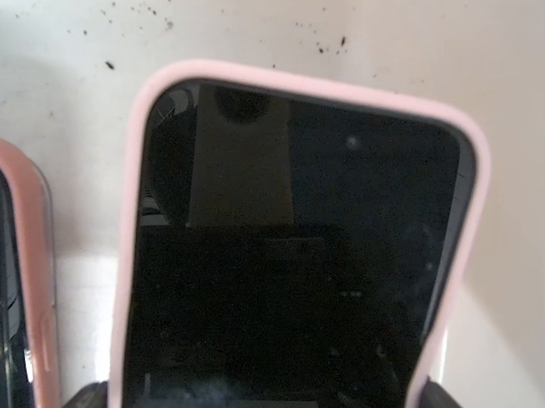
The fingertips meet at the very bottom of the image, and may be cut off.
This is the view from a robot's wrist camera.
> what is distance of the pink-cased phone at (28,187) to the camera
approximately 10.2 centimetres
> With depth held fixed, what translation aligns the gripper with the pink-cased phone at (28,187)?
6.6 centimetres to the left; 4.4 centimetres up
